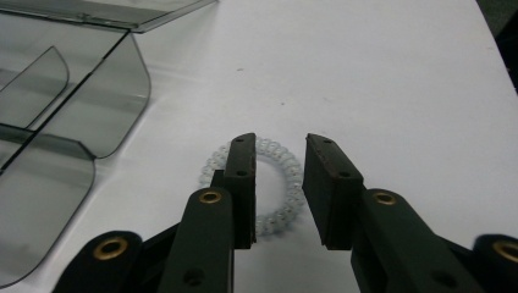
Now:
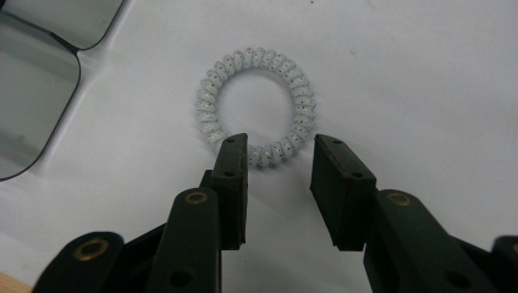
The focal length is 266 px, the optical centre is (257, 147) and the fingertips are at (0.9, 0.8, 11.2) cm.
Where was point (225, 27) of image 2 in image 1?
[218, 129]
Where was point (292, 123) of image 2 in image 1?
[287, 191]
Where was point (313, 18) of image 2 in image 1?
[286, 114]
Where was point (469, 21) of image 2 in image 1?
[403, 100]
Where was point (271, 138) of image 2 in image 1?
[272, 208]
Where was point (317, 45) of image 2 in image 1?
[294, 131]
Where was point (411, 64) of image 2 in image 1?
[372, 133]
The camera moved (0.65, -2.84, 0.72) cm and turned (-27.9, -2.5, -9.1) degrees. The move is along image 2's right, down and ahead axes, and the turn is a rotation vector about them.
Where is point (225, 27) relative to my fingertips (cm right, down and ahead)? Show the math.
Match in image 1: (218, 129)
Lens distortion: small
Without the rotation = (218, 129) rotated by (27.9, 2.5, 9.1) degrees = (240, -23)
Parallax in y = -23 - 27 = -50 px
Pixels from centre = -23 - 147 = -170 px
Depth = (focal length * move down - pixels from centre * move ahead) / parallax = (266 * (-2.84) - (-170) * 0.72) / (-50) = (-755.44 - (-122.4)) / (-50) = -633.04 / (-50) = 12.7 cm
Right of the camera = (x - centre x) * depth / focal length = (225 - 257) * 12.7 / 266 = -1.5 cm
Down from the camera = (y - centre y) * depth / focal length = (27 - 147) * 12.7 / 266 = -5.7 cm
From the fingertips = (right, down, depth) - fingertips = (-1.5, -5.7, 12.7) - (0.9, 0.8, 11.2) = (-2.4, -6.5, 1.5) cm
If I closed now, would that point be between the fingertips? no
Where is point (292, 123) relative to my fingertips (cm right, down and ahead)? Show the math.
Match in image 1: (287, 191)
Lens distortion: small
Without the rotation = (287, 191) rotated by (27.9, 2.5, 9.1) degrees = (303, 64)
Parallax in y = 64 - 123 = -59 px
Pixels from centre = 64 - 147 = -83 px
Depth = (focal length * move down - pixels from centre * move ahead) / parallax = (266 * (-2.84) - (-83) * 0.72) / (-59) = (-755.44 - (-59.76)) / (-59) = -695.68 / (-59) = 11.8 cm
Right of the camera = (x - centre x) * depth / focal length = (292 - 257) * 11.8 / 266 = 1.6 cm
Down from the camera = (y - centre y) * depth / focal length = (123 - 147) * 11.8 / 266 = -1.1 cm
From the fingertips = (right, down, depth) - fingertips = (1.6, -1.1, 11.8) - (0.9, 0.8, 11.2) = (0.7, -1.9, 0.6) cm
If I closed now, would that point be between the fingertips? maybe
